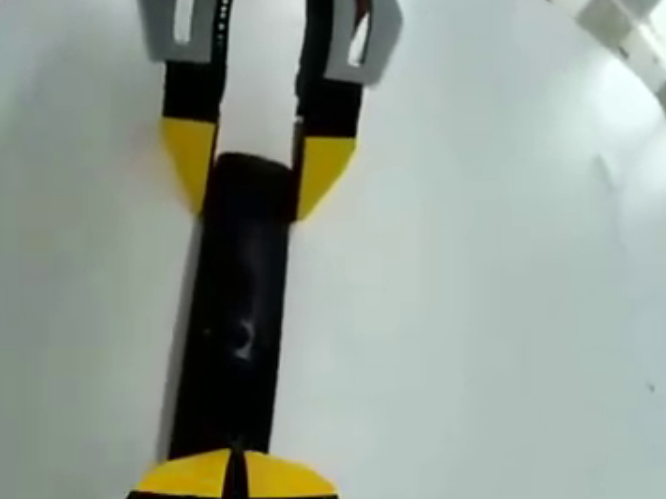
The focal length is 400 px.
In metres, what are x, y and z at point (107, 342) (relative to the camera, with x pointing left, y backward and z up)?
(0.088, -0.136, -0.038)

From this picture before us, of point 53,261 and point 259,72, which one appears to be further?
point 259,72

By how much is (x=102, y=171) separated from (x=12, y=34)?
149 mm

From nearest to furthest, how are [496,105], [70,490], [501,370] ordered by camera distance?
1. [70,490]
2. [501,370]
3. [496,105]

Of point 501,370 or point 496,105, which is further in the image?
point 496,105

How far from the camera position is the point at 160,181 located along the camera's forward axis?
0.171 meters

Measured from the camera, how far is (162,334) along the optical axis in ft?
0.480

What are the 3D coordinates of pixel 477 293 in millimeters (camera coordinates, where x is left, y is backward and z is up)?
(-82, -213, -24)

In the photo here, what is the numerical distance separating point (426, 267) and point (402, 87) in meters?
0.131

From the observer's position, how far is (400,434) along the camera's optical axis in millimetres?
167

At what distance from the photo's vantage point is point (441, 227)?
0.220 m

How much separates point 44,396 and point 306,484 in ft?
0.371

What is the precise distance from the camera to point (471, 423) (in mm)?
183

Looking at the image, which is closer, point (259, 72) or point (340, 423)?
point (340, 423)

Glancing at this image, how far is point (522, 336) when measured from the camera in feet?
0.707

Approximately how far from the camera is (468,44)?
33.0 cm

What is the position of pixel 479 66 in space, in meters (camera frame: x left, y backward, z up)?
(-0.141, -0.318, 0.161)

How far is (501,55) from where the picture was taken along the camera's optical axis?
1.148ft

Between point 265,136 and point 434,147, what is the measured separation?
4.33 inches

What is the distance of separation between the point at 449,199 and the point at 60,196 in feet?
0.688

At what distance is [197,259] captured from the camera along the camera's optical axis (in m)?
0.163

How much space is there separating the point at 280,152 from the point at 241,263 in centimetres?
7.4

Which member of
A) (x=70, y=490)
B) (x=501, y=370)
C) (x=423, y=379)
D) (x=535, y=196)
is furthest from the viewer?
(x=535, y=196)
